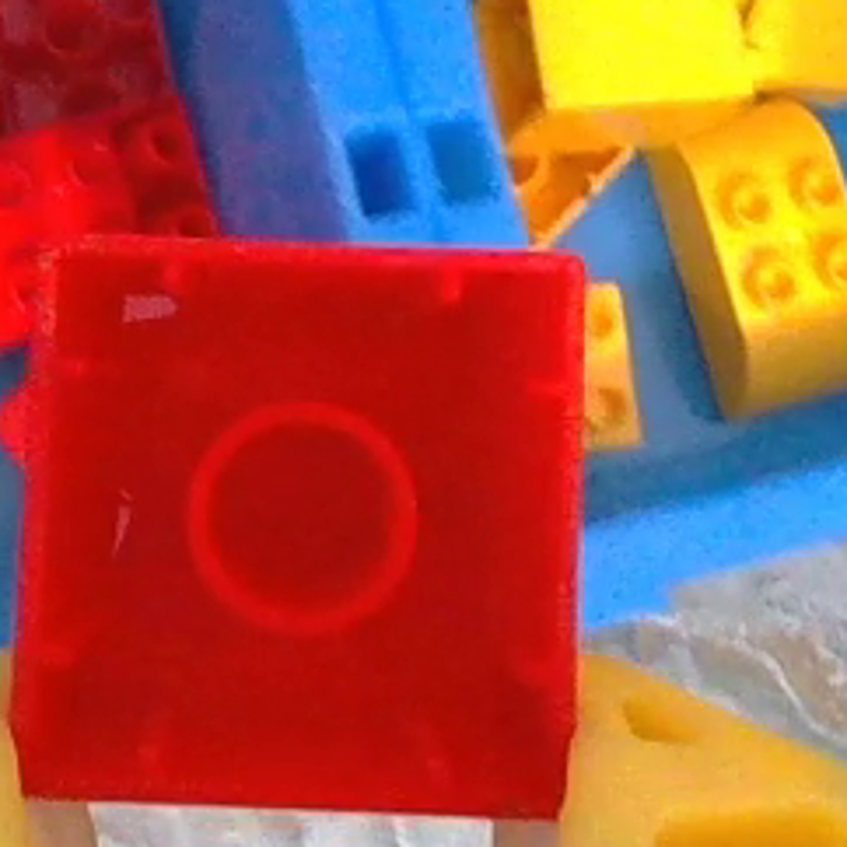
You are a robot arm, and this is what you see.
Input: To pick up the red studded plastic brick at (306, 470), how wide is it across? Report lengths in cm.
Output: 2.9
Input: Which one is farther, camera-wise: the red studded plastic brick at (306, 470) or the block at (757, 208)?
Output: block
